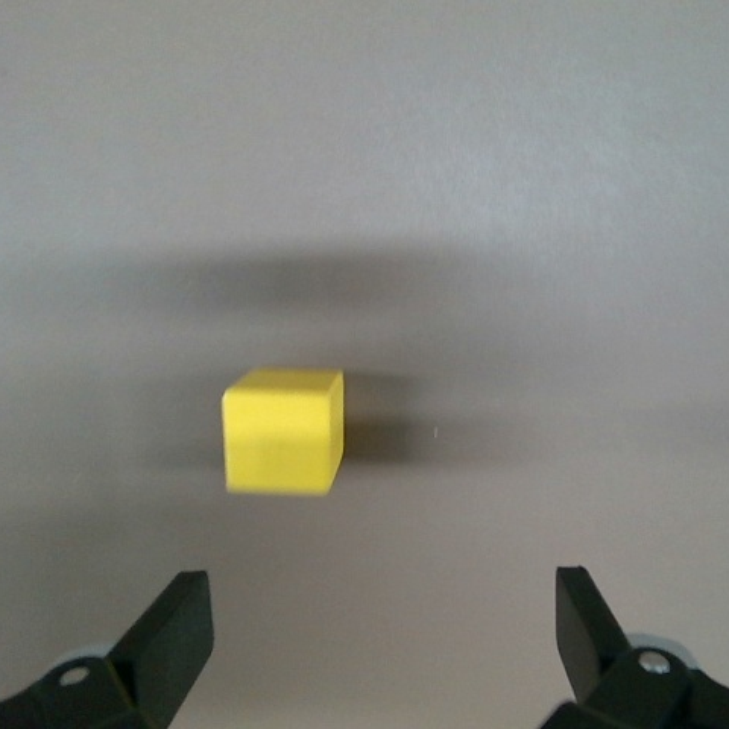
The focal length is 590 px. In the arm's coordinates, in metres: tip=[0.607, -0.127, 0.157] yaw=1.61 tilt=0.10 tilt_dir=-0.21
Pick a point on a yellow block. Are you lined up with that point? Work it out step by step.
Yellow block: pixel (283, 413)
Spot straight below the gripper: (407, 411)
Gap right in the image ≈ -0.058 m
Gap up in the image ≈ 0.012 m
Image right, in the arm's axes = (cos(yaw), sin(yaw)) = (cos(1.61), sin(1.61)) = (-0.039, 0.999)
Image up, in the arm's axes = (-sin(yaw), cos(yaw)) = (-0.999, -0.039)
Move = gap right × image right + gap up × image up = -0.058 × (-0.039, 0.999) + 0.012 × (-0.999, -0.039) = (-0.010, -0.058) m
Goal = tip + move = (0.607, -0.127) + (-0.010, -0.058) = (0.597, -0.185) m
Length of the move = √((-0.010)² + (-0.058)²) = 0.059 m
Lined up (within 0.02 m)? 0.059 ≥ 0.02, so no
